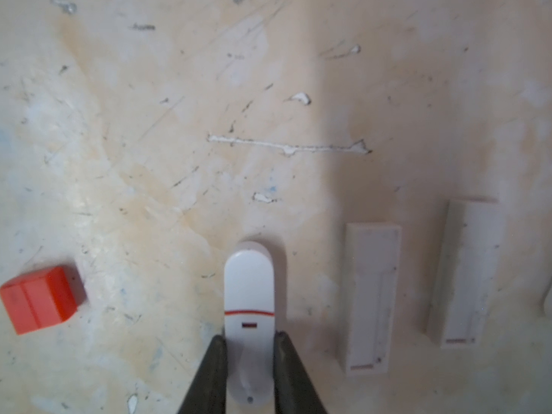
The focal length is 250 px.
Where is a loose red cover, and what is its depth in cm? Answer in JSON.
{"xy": [41, 298], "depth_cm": 8.2}
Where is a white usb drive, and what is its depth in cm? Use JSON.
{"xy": [250, 290], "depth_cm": 8.6}
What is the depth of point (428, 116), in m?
0.093
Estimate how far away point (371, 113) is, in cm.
9.0
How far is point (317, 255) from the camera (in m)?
0.097
